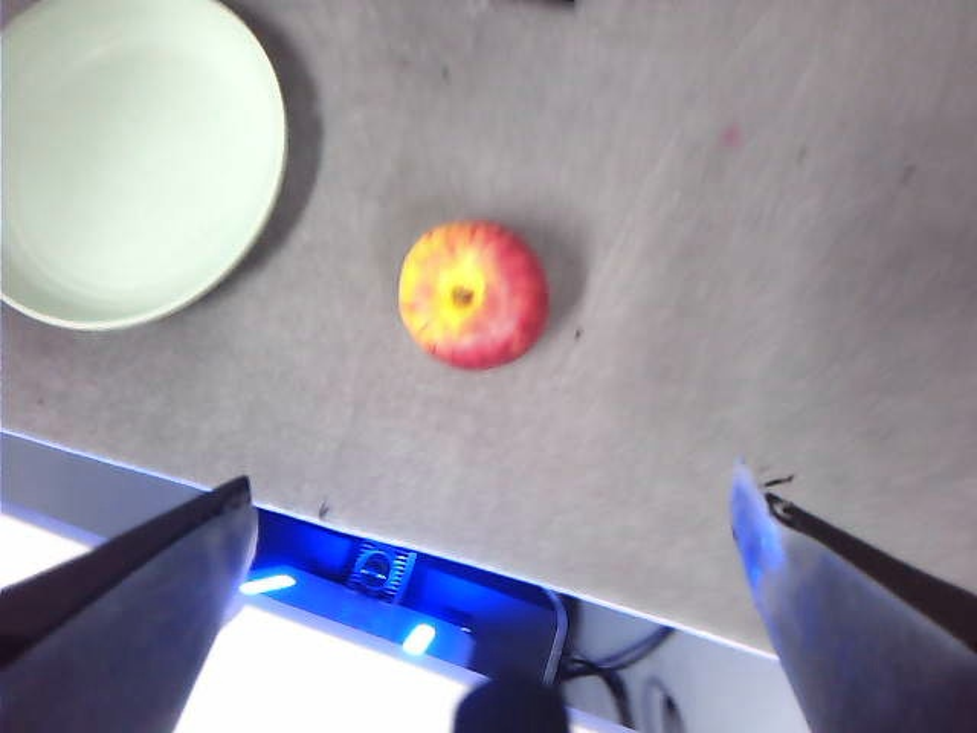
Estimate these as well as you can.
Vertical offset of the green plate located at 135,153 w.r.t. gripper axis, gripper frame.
up by 0.041 m
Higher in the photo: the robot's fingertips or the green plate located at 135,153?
the green plate located at 135,153
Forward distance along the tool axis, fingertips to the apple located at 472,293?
0.183 m
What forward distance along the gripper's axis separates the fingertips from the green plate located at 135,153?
0.303 m
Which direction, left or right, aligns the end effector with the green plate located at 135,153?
left
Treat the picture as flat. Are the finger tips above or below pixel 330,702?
above
